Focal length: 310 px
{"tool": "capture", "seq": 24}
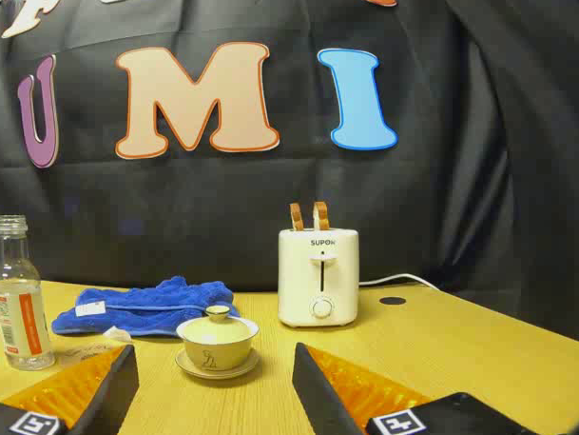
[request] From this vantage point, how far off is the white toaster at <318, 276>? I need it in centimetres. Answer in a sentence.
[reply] The white toaster at <318, 276> appears at a camera distance of 45.1cm.
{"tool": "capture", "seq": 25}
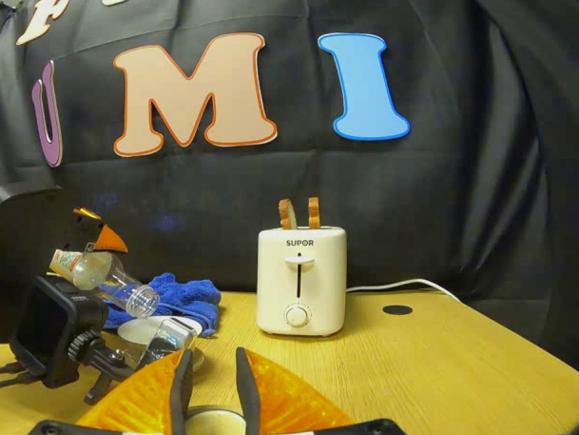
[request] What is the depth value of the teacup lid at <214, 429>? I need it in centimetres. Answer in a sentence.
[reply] In this image, the depth of the teacup lid at <214, 429> is roughly 8.6cm.
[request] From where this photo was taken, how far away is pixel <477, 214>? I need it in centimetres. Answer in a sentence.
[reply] The range from the camera to pixel <477, 214> is 58.6cm.
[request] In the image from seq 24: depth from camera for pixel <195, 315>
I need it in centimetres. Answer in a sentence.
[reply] Seen from the camera, pixel <195, 315> lies at a depth of 40.7cm.
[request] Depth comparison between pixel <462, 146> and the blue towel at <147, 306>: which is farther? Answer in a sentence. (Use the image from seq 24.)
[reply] Between pixel <462, 146> and the blue towel at <147, 306>, the object deeper in the scene is pixel <462, 146>.
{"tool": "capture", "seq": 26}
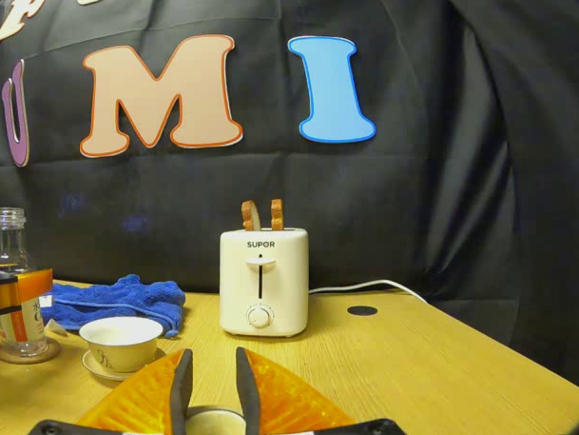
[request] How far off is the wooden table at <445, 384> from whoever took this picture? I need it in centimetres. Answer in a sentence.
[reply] From where the picture was taken, the wooden table at <445, 384> is about 24.4cm away.
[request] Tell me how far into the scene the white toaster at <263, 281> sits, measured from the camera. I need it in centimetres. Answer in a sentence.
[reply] The white toaster at <263, 281> has a depth from the camera of 39.8cm.
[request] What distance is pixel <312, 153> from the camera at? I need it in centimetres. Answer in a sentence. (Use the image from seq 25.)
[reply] By my estimate, pixel <312, 153> is 61.5cm from the camera.
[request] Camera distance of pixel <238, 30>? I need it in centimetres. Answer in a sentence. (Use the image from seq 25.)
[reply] From where the picture was taken, pixel <238, 30> is about 59.7cm away.
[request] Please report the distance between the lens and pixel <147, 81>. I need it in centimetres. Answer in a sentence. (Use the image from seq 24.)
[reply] Pixel <147, 81> appears at a camera distance of 59.3cm.
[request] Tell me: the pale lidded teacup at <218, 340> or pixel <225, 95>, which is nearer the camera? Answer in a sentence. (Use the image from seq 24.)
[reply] Of the pale lidded teacup at <218, 340> and pixel <225, 95>, the shallower in depth is the pale lidded teacup at <218, 340>.
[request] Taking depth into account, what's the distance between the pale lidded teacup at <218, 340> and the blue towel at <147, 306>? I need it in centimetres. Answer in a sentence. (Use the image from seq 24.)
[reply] Taking depth into account, the pale lidded teacup at <218, 340> and the blue towel at <147, 306> are 20.8cm apart.
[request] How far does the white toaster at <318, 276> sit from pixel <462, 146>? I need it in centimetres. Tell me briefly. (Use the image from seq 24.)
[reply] Straight-line distance, pixel <462, 146> to the white toaster at <318, 276>: 57.8cm.
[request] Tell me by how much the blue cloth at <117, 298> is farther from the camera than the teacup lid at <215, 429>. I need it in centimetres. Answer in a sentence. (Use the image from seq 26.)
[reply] The blue cloth at <117, 298> is farther from the camera than the teacup lid at <215, 429> by 31.0cm.
